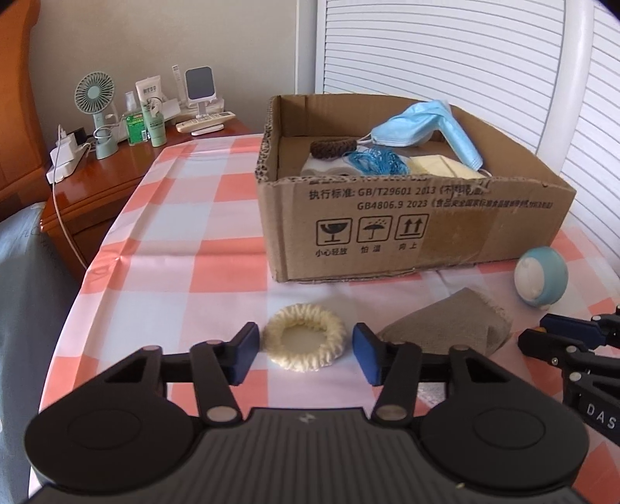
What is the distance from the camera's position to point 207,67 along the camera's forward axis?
52.1 cm

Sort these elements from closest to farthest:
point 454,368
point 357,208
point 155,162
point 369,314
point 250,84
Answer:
1. point 454,368
2. point 357,208
3. point 369,314
4. point 155,162
5. point 250,84

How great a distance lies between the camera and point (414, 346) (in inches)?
3.74

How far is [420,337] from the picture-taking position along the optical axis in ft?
0.489

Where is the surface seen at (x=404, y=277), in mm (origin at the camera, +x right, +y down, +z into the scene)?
(70, 12, 200)

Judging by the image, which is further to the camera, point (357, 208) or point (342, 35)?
point (342, 35)

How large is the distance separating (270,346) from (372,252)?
8.5 cm

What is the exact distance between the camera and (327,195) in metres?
0.147

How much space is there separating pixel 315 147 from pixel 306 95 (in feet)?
0.377

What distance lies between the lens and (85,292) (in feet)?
0.605

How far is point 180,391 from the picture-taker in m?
0.138

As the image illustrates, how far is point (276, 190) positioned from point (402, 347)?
0.309 feet

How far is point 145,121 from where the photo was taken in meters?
0.528

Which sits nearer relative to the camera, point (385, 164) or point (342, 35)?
point (385, 164)

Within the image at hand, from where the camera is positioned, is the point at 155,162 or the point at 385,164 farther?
the point at 155,162

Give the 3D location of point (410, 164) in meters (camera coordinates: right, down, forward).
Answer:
(0.104, -0.097, 0.268)

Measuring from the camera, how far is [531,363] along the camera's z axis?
5.62 inches

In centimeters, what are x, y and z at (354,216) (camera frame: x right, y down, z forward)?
(2.7, -2.5, 15.9)

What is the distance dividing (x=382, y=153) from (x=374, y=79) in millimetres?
553

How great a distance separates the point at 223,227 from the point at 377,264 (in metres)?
0.133

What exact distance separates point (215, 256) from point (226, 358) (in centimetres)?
12.4

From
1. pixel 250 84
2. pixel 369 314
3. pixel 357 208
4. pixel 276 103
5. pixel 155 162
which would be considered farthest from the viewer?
pixel 250 84

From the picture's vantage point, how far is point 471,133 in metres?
0.304
